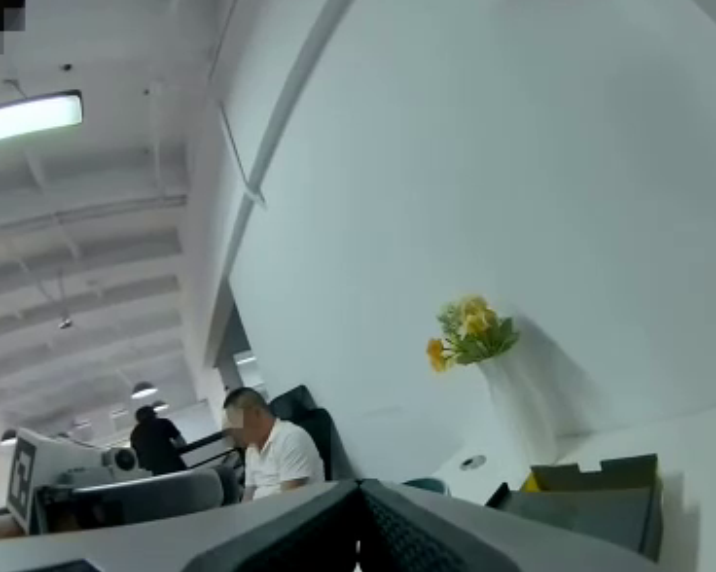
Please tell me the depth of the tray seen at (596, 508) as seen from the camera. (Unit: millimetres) 207 mm
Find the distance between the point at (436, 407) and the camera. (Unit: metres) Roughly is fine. 0.77 m
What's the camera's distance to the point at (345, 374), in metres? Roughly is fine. 1.13 m
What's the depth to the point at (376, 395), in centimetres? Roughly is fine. 99 cm
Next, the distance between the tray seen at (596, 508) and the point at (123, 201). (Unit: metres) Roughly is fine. 3.44 m
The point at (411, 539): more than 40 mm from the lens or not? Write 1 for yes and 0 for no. 1
